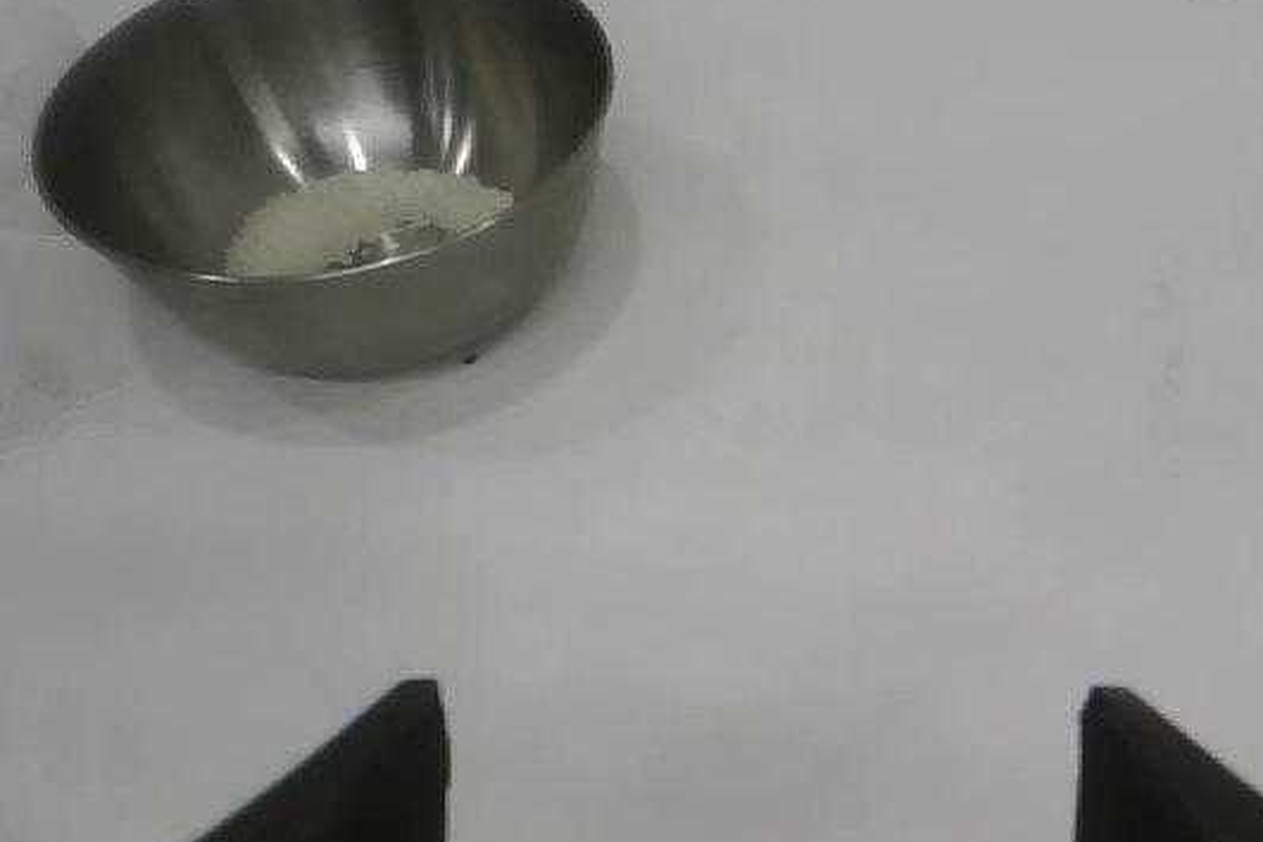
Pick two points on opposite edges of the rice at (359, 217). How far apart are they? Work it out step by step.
True size: about 10.5 cm
Edges: (231, 246), (498, 188)
Apparent size = sqrt((498 - 231)^2 + (246 - 188)^2) = 273 px
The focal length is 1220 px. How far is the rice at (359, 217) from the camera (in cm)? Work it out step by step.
Distance = focal length * true size / apparent size = 1220 * 10.5 / 273 = 46.9 cm
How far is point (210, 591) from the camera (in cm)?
38.5
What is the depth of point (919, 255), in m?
0.490
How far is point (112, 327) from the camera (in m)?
0.464
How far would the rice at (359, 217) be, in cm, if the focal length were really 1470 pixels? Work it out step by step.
Distance = focal length * true size / apparent size = 1470 * 10.5 / 273 = 56.5 cm
